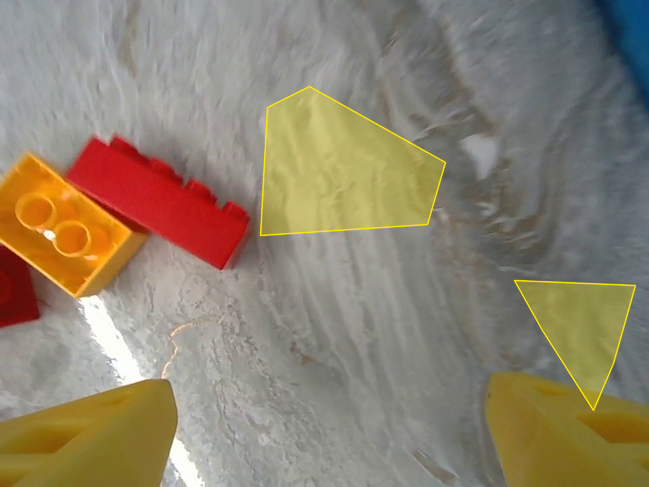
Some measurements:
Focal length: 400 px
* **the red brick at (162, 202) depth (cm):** 14
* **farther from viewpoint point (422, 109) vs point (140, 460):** point (422, 109)
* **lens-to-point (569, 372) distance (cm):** 19
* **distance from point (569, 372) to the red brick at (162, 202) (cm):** 20
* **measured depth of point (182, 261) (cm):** 17
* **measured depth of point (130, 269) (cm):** 17
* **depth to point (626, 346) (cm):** 19
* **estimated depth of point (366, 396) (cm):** 18
